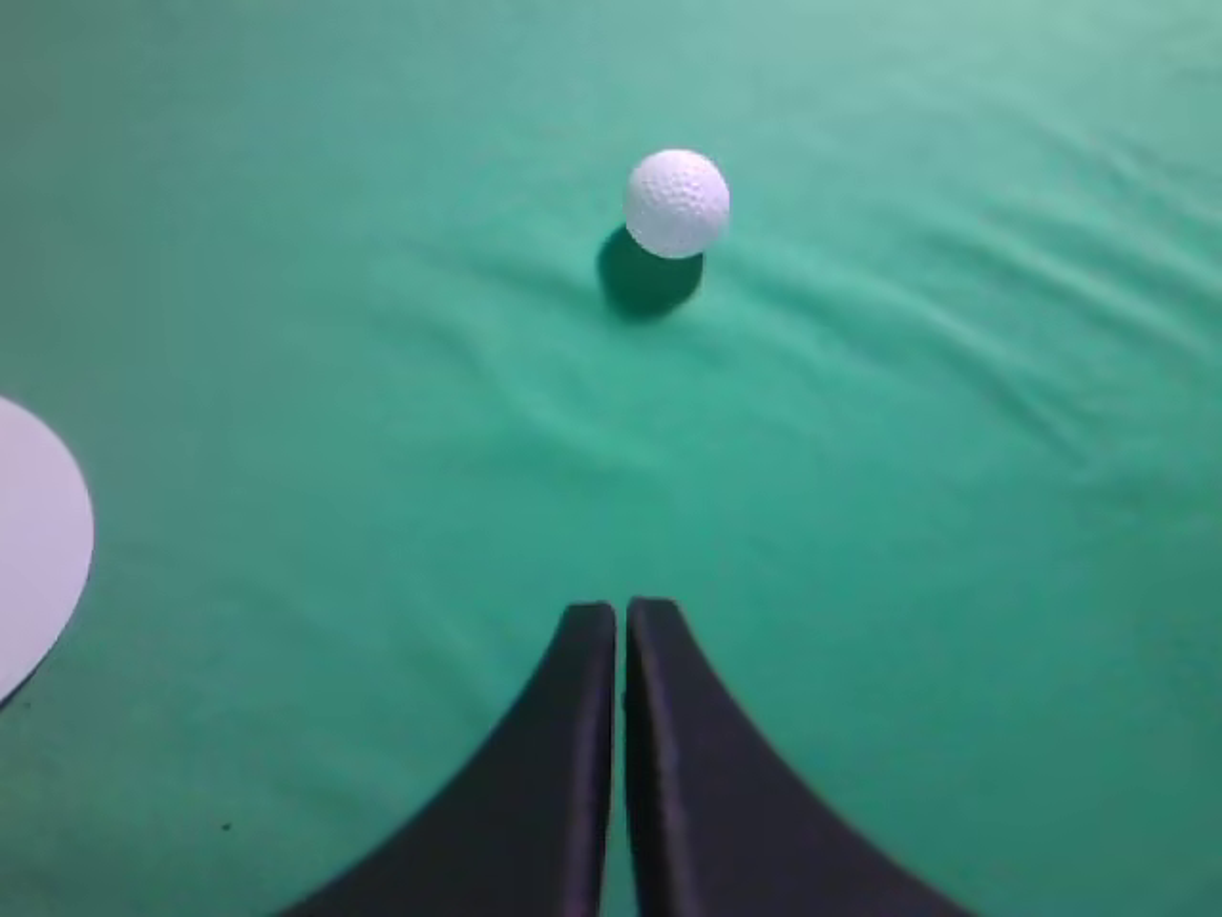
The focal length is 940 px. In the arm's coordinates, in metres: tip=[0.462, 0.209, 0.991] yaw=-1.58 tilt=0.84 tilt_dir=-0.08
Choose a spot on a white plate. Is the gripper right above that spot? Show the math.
White plate: at (35, 541)
Spot straight below the gripper: (570, 805)
Error right in the image ≈ -0.171 m
Error up in the image ≈ 0.072 m
Image right, in the arm's axes = (cos(yaw), sin(yaw)) = (cos(-1.58), sin(-1.58)) = (-0.009, -1.000)
Image up, in the arm's axes = (-sin(yaw), cos(yaw)) = (1.000, -0.009)
Move = error right × image right + error up × image up = -0.171 × (-0.009, -1.000) + 0.072 × (1.000, -0.009) = (0.074, 0.170) m
Target = tip + move = (0.462, 0.209) + (0.074, 0.170) = (0.536, 0.379) m
Distance to move = √(0.074² + 0.170²) = 0.185 m
Lined up (within 0.02 m)? 0.185 ≥ 0.02, so no
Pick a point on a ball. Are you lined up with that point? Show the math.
Ball: at (678, 201)
Spot straight below the gripper: (570, 805)
Error right in the image ≈ 0.030 m
Error up in the image ≈ 0.195 m
Image right, in the arm's axes = (cos(yaw), sin(yaw)) = (cos(-1.58), sin(-1.58)) = (-0.009, -1.000)
Image up, in the arm's axes = (-sin(yaw), cos(yaw)) = (1.000, -0.009)
Move = error right × image right + error up × image up = 0.030 × (-0.009, -1.000) + 0.195 × (1.000, -0.009) = (0.195, -0.032) m
Target = tip + move = (0.462, 0.209) + (0.195, -0.032) = (0.657, 0.177) m
Distance to move = √(0.195² + (-0.032)²) = 0.198 m
Lined up (within 0.02 m)? 0.198 ≥ 0.02, so no
